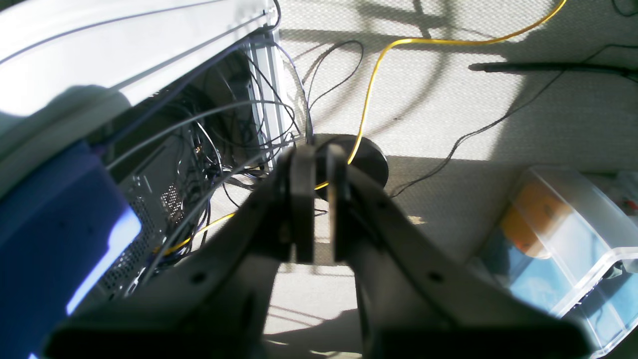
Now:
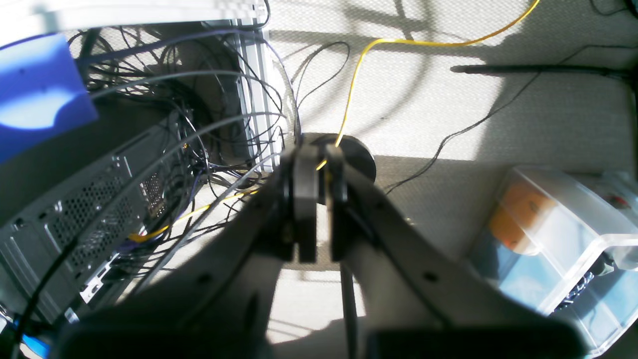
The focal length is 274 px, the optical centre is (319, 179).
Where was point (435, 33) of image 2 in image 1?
[454, 30]
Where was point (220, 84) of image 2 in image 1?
[230, 90]
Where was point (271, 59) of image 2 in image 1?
[282, 59]
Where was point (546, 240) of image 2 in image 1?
[558, 245]
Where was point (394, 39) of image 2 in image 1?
[411, 38]
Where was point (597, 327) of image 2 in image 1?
[603, 327]
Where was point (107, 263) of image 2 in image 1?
[136, 279]
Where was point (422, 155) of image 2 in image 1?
[435, 155]
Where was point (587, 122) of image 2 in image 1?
[610, 121]
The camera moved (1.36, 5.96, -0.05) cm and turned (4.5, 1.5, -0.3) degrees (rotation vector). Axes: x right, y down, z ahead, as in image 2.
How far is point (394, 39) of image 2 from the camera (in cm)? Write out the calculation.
Same point in image 1: (411, 38)
Lens distortion: small
Corrected for the turn = (411, 38) rotated by (-4.5, -1.5, 0.3) degrees = (401, 66)
Parallax in y = 66 - 39 = 27 px
Pixels from centre = 66 - 179 = -113 px
Depth = (focal length × move down - pixels from centre × move ahead) / parallax = (274 × 5.96 - (-113) × (-0.05)) / 27 = (1633.04 - 5.65) / 27 = 1627.39 / 27 = 60.3 cm
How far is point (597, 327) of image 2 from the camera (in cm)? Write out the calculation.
Same point in image 1: (603, 327)
Lens distortion: too large to triangulate
Depth ≈ 75.3 cm
